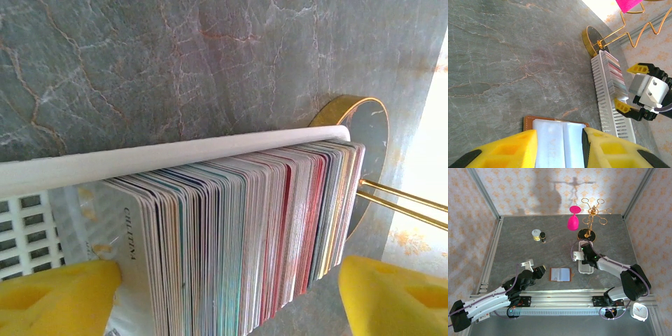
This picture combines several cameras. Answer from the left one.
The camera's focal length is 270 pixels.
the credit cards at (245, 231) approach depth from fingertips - 1.3 centimeters
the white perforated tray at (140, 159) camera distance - 8.2 centimeters
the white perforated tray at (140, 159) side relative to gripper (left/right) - left
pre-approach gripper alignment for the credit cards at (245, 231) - right: 0.7 centimeters; up: 0.5 centimeters
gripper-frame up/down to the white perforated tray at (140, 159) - up: 3.8 centimeters
